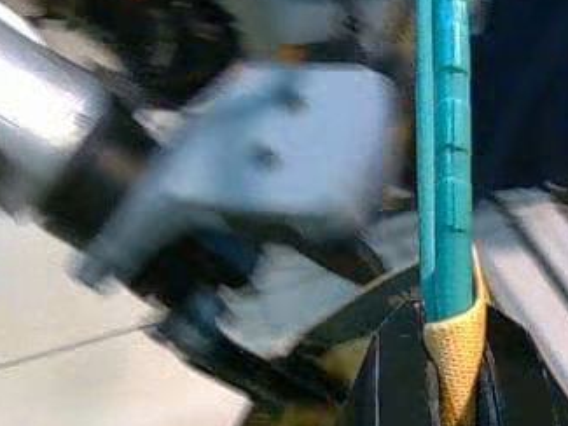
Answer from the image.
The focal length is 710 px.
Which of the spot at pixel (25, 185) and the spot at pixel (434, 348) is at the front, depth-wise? spot at pixel (434, 348)
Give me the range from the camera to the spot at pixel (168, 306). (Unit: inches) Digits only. 10.5
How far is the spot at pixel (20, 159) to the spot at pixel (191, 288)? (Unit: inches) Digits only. 2.8
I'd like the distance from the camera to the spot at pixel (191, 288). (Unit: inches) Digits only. 10.4
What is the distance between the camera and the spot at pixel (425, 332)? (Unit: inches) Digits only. 3.1
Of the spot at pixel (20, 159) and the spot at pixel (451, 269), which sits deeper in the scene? spot at pixel (20, 159)
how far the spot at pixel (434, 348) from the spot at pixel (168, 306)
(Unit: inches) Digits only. 7.8
